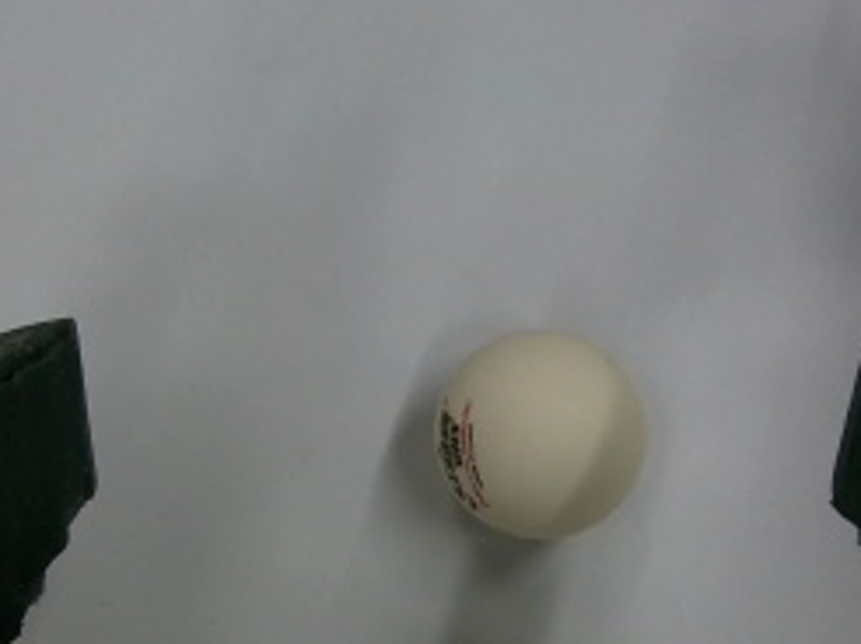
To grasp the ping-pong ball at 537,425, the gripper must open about 3.7 centimeters.
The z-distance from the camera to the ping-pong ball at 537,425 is 13.0 centimeters.
